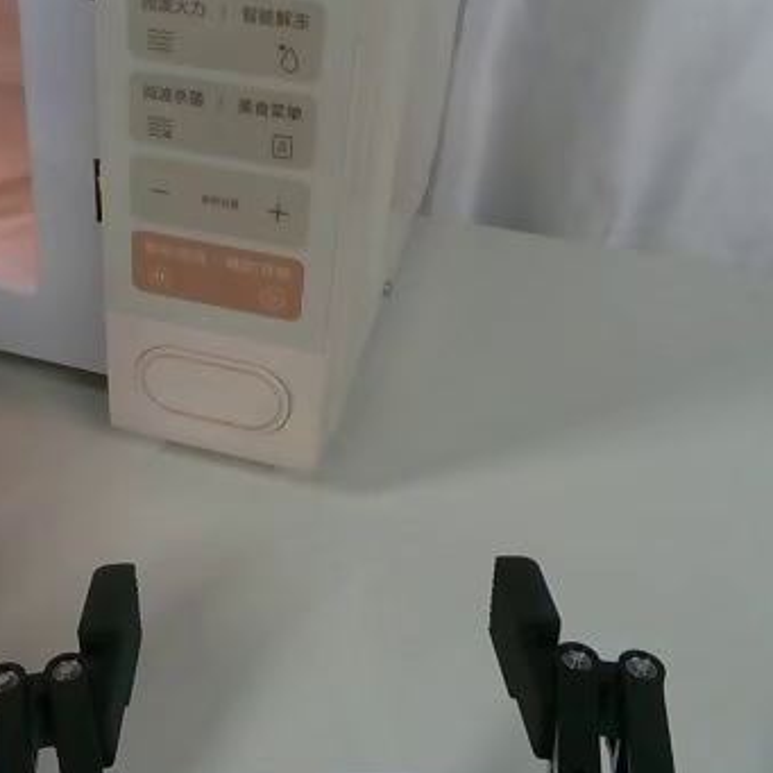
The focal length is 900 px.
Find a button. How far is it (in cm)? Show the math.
Position in the image: (211, 388)
Opposite edges: (140, 373), (290, 407)
Span in pixels = sqrt((290 - 140)^2 + (407 - 373)^2) = 154 px
Real span ≈ 5.6 cm
Depth = focal length * real span / span in pixels = 900 * 5.6 / 154 = 32.7 cm
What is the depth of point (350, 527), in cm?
32.3
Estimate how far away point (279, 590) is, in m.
0.295
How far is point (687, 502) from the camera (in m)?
0.345
